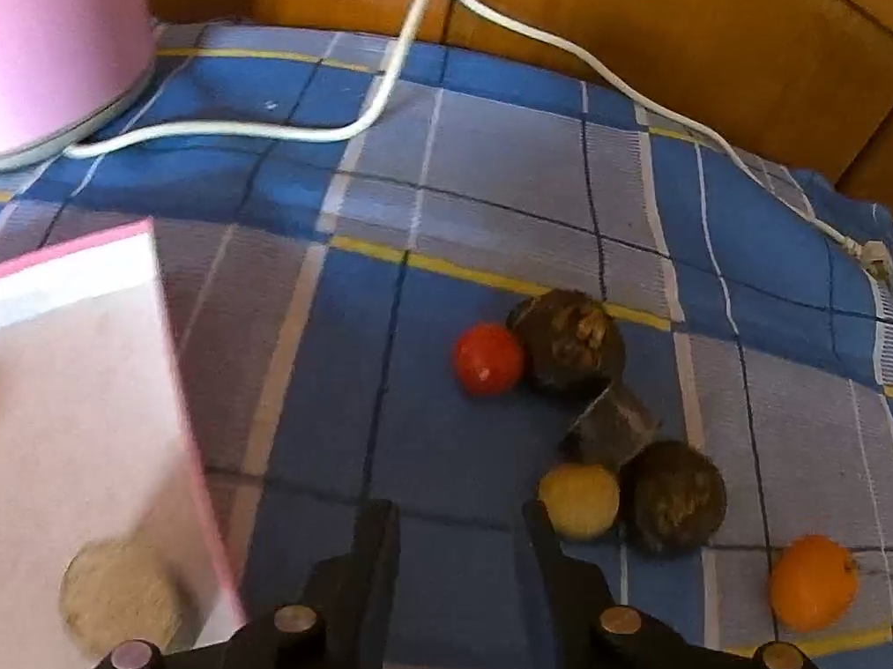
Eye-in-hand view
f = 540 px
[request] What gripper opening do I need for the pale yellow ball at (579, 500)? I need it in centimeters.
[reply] 2.7
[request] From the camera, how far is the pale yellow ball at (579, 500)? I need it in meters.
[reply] 0.171
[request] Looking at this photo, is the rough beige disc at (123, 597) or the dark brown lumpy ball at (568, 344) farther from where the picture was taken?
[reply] dark brown lumpy ball
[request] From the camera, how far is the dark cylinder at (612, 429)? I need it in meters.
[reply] 0.181
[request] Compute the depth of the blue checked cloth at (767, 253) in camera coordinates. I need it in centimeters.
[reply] 29.3
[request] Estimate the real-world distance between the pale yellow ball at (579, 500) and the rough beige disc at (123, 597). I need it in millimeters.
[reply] 140
